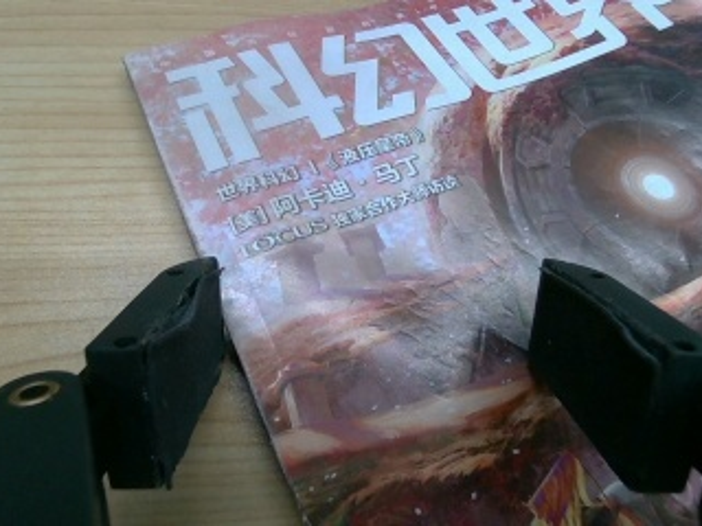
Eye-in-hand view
The spot at pixel (646, 312) lies at roughly 7.4 centimetres from the camera.
Measured from the camera, the spot at pixel (523, 266) is 10.6 centimetres away.
A straight line from the spot at pixel (632, 389) to the spot at pixel (501, 36) would be 12.9 centimetres long.
The 3D distance between the spot at pixel (646, 312) and the spot at pixel (523, 266) comes to 3.4 centimetres.
The z-distance from the camera to the spot at pixel (466, 58) is 14.9 centimetres.
